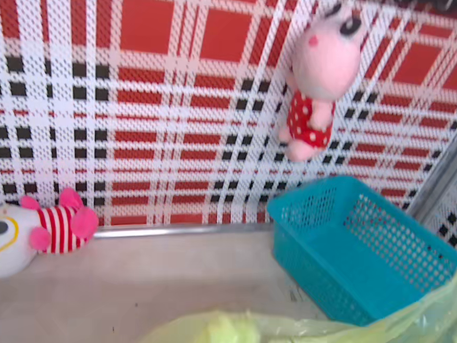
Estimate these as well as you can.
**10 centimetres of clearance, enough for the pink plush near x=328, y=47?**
Yes.

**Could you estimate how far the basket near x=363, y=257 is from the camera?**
That's 70.5 centimetres.

